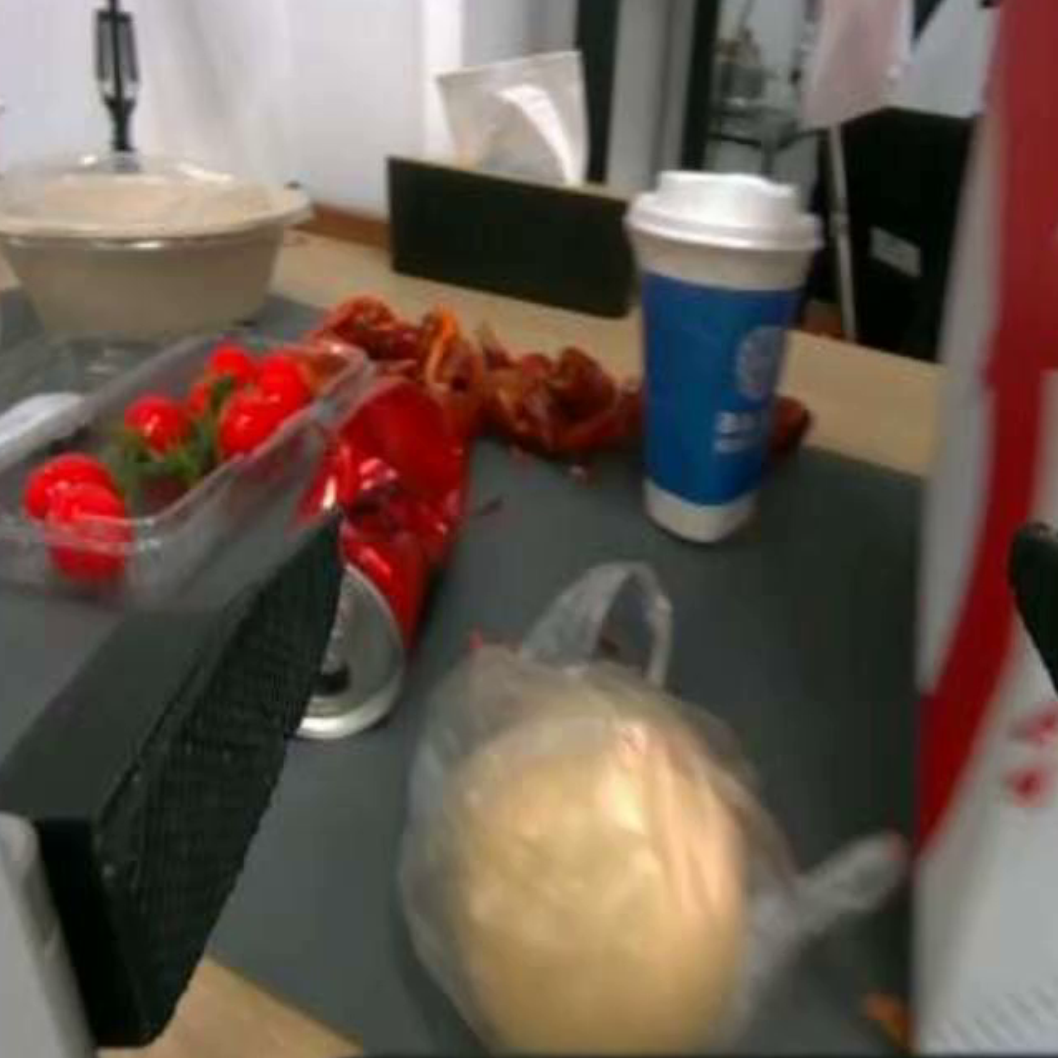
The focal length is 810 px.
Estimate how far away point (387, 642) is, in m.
0.263
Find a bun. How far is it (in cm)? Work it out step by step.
Location: (594, 868)
Endpoints: (453, 869), (745, 869)
Apparent size = 745 - 453 = 292 px
True size ≈ 6.9 cm
Distance = focal length · true size / apparent size = 810 · 6.9 / 292 = 19.1 cm
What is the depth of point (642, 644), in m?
0.330
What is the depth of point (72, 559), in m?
0.301
